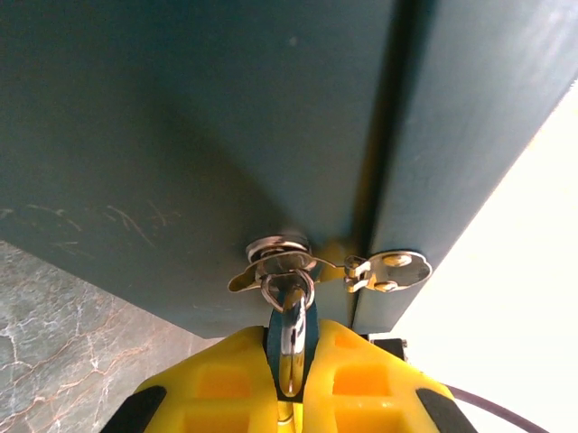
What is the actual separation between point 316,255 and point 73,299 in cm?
10.0

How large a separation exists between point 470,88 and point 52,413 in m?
0.164

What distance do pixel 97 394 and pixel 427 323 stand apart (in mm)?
559

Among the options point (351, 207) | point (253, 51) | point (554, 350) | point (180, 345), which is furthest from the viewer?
point (554, 350)

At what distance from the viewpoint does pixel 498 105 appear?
0.045 m

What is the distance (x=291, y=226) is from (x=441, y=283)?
0.607 meters

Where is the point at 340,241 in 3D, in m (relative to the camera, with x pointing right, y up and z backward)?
(0.012, -0.005, -0.074)

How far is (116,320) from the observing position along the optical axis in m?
0.154

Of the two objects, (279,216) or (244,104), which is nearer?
(244,104)

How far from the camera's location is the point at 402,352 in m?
0.203

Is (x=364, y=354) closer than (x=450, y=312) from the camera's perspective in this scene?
Yes

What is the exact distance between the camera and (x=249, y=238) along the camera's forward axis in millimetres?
74

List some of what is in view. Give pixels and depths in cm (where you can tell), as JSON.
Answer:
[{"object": "dark teal box", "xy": [181, 136]}, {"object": "silver hasp", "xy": [360, 268]}, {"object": "padlock", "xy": [290, 340], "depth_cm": 6.2}]

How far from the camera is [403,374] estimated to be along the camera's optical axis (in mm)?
68

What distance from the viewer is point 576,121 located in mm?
600

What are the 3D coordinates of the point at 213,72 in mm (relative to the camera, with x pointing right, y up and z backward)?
(-9, 18, -43)

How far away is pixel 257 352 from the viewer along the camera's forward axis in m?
0.077

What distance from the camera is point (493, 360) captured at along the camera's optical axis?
56.8 cm
